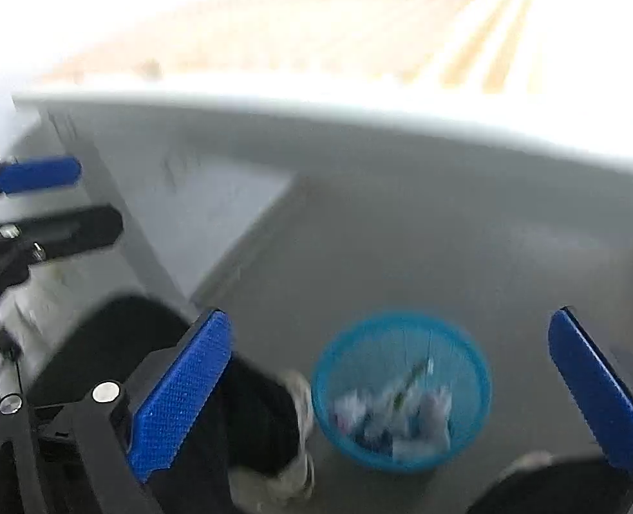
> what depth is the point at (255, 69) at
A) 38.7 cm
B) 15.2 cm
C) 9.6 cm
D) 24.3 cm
D) 24.3 cm
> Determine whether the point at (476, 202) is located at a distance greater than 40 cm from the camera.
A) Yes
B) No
B) No
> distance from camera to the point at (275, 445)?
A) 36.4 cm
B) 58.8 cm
B) 58.8 cm
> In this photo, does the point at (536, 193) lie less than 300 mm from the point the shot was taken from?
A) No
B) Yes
B) Yes
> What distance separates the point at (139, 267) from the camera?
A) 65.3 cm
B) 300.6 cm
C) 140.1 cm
A) 65.3 cm
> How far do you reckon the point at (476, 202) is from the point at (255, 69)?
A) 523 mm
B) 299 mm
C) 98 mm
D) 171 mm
D) 171 mm
